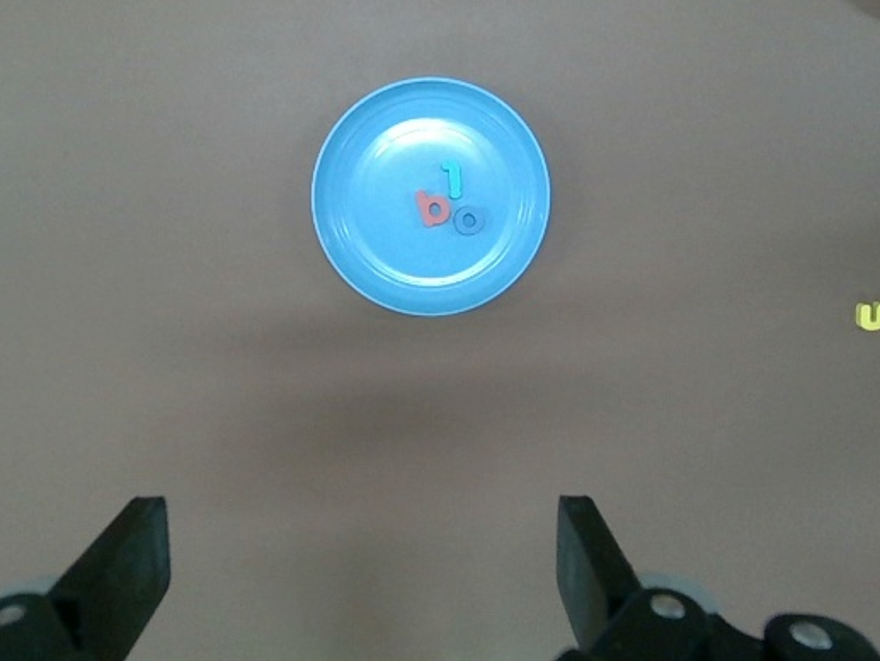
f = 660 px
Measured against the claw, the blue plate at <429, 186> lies right.
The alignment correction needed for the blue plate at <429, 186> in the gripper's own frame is 0.029 metres right and 0.090 metres up.
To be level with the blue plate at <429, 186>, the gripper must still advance 0.408 metres.
